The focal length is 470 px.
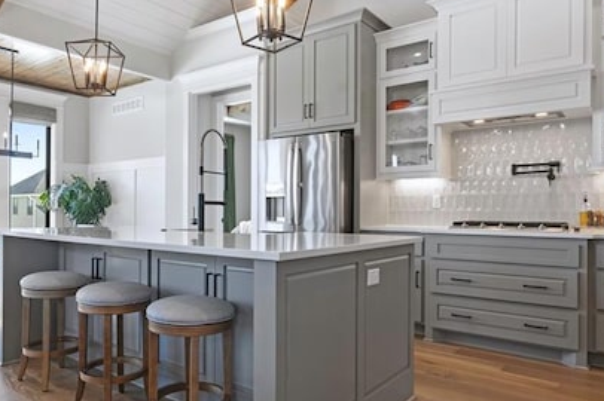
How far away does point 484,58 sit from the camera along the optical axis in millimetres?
3983

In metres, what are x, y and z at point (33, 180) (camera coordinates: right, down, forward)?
(-4.53, -0.34, 7.48)

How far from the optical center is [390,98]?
15.2 feet

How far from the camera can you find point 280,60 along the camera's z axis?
4946 millimetres

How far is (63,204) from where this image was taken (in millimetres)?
7228

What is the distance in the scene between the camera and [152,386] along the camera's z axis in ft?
7.10

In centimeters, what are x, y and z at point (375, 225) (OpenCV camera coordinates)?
(68, 23, 464)

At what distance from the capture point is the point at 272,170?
15.8 feet

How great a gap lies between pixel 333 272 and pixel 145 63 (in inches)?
186

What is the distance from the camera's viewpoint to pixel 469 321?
3892 millimetres

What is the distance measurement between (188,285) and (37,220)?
247 inches

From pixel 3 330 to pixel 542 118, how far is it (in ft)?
14.4

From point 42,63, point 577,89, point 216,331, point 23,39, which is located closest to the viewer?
point 216,331

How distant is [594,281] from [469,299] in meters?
0.81

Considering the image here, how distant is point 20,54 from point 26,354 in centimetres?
466

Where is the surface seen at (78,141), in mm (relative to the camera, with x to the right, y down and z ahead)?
(-3986, -1046, 7977)

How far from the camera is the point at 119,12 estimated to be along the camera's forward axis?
5141mm

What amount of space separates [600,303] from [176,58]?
5.14 m

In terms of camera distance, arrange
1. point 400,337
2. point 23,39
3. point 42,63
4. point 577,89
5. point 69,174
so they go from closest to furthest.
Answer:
point 400,337, point 577,89, point 23,39, point 42,63, point 69,174

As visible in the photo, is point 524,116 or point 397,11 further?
point 397,11

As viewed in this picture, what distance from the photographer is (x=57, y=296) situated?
105 inches

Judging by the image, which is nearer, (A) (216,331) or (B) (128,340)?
(A) (216,331)
